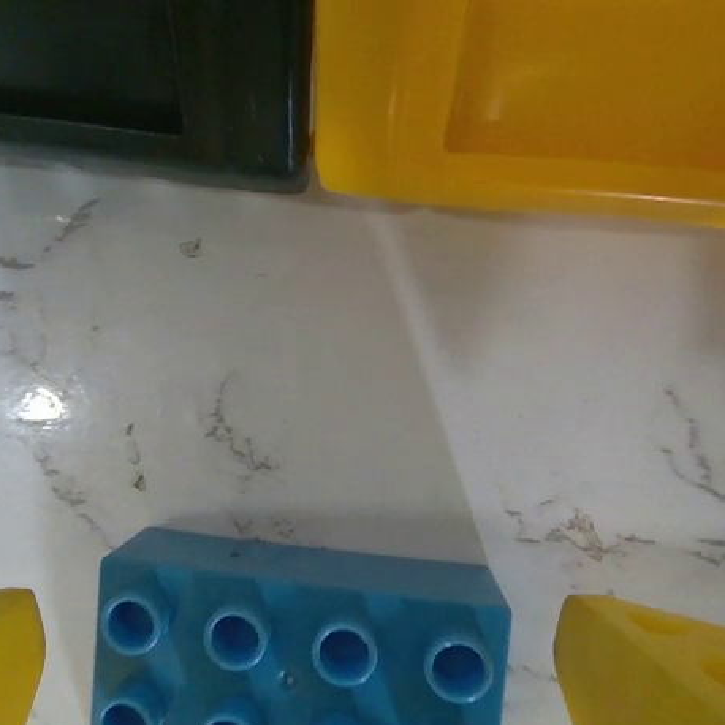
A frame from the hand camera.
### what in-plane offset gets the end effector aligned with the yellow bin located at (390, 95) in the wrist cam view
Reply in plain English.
Move 1.0cm right and 7.2cm up.

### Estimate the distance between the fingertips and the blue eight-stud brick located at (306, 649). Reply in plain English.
0.4cm, roughly.

